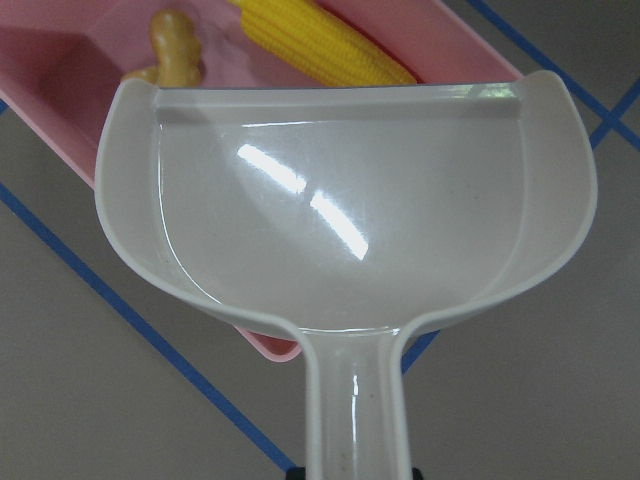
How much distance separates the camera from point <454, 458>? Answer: ~37.0cm.
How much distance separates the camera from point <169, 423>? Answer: ~36.9cm.
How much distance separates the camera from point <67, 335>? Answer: ~37.5cm.
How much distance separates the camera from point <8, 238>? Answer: ~38.2cm.
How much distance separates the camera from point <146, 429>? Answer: ~36.8cm.
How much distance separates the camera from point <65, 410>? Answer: ~36.9cm.
